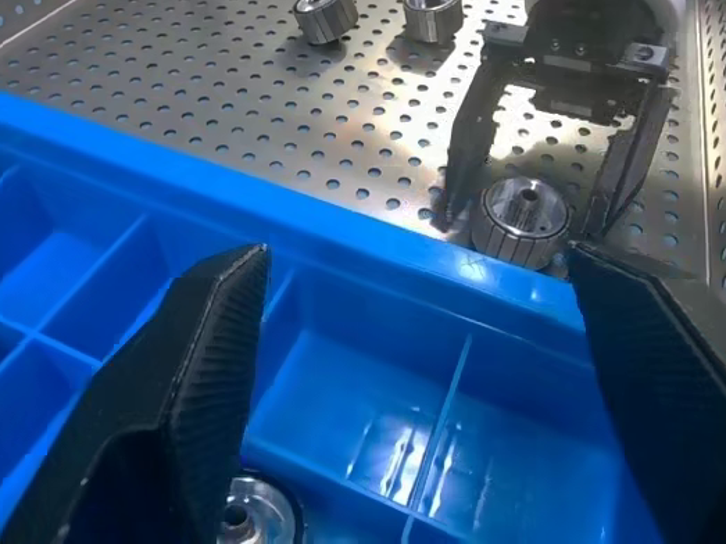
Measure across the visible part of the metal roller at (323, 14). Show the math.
Real size: about 3.5 cm
Edge pixels: (300, 26), (352, 0)
Size in pixels = sqrt((352 - 300)^2 + (26 - 0)^2) = 58 px
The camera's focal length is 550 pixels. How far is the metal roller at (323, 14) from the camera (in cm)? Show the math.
Depth = focal length * real size / size in pixels = 550 * 3.5 / 58 = 33.2 cm
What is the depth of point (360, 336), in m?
0.178
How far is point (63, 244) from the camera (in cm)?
21.1
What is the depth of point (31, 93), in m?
0.300
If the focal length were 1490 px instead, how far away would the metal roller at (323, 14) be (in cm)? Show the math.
Depth = focal length * real size / size in pixels = 1490 * 3.5 / 58 = 89.9 cm
